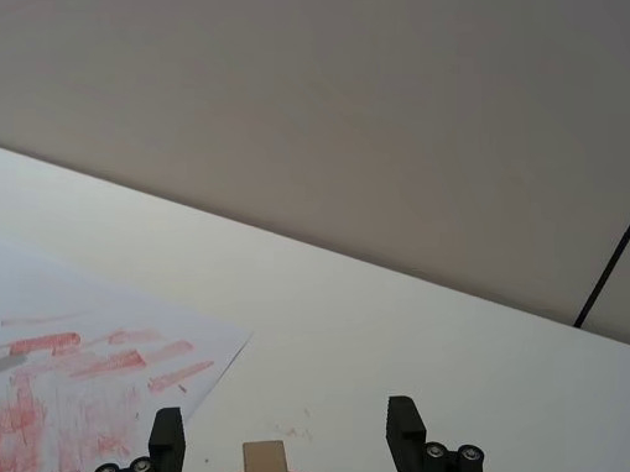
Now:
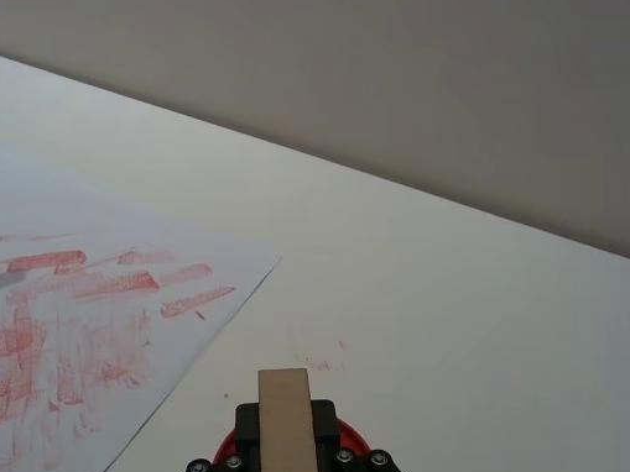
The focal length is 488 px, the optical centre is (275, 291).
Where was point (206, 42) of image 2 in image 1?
[184, 139]
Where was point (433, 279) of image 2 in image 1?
[386, 348]
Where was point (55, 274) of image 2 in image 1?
[53, 356]
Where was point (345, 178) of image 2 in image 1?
[310, 256]
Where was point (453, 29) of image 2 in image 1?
[393, 133]
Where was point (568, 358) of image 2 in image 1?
[502, 415]
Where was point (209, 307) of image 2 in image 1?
[191, 380]
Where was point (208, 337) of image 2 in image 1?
[190, 409]
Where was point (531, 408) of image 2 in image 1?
hidden
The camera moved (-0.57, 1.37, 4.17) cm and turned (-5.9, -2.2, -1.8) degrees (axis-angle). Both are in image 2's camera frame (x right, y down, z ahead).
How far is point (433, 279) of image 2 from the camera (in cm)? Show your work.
Same point in image 1: (386, 348)
Lens distortion: small
With the camera's turn undone = (386, 348) rotated by (5.9, 2.2, 1.8) degrees = (404, 302)
Shift in x = 404 − 433 = -29 px
Pixels from centre = 404 − 275 = 129 px
Depth = (focal length × move right − pixels from centre × move ahead) / shift = (488 × (-0.57) − 129 × 4.17) / (-29) = (-278.16 − 537.93) / (-29) = -816.09 / (-29) = 28.1 cm
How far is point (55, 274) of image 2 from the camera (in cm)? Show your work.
Same point in image 1: (53, 356)
Lens distortion: small
With the camera's turn undone = (53, 356) rotated by (5.9, 2.2, 1.8) degrees = (76, 298)
Shift in y = 298 − 274 = 24 px
Pixels from centre = 298 − 291 = 7 px
Depth = (focal length × move down − pixels from centre × move ahead) / shift = (488 × 1.37 − 7 × 4.17) / 24 = (668.56 − 29.19) / 24 = 639.37 / 24 = 26.6 cm
